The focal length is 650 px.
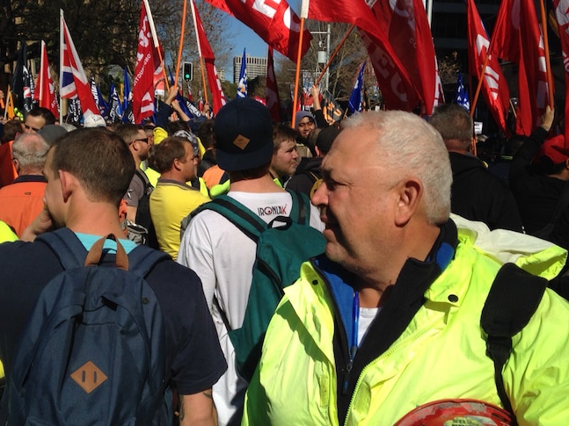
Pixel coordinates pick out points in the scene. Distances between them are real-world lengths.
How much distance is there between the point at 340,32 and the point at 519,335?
43678mm

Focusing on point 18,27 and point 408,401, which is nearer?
point 408,401

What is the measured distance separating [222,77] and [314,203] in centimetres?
6437

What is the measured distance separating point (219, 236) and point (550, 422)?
6.23 feet

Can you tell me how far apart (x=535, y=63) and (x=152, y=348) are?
5.45 meters

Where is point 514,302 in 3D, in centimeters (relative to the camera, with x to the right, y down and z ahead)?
(58, 23, 163)

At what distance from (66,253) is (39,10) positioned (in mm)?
25652

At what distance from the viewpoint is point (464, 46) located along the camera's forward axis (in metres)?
68.5

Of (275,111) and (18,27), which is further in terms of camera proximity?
(18,27)

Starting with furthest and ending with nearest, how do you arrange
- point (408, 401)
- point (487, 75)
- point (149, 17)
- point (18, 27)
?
point (18, 27)
point (149, 17)
point (487, 75)
point (408, 401)

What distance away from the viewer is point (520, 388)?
5.14 ft

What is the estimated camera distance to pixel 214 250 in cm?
310

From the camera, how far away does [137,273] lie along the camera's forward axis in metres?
2.08

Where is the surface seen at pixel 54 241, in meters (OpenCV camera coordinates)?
(-0.76, 0.09, 2.18)

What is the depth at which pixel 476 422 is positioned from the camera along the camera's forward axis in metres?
1.57

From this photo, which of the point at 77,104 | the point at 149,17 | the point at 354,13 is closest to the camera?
the point at 354,13

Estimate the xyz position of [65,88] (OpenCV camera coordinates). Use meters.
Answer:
(-3.43, -1.96, 10.25)

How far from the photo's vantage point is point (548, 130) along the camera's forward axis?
528 cm

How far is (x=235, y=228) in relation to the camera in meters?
3.12

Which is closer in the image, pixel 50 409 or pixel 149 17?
pixel 50 409

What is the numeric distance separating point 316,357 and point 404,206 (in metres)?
0.51

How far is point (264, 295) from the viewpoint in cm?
265

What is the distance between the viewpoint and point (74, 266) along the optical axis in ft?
6.87
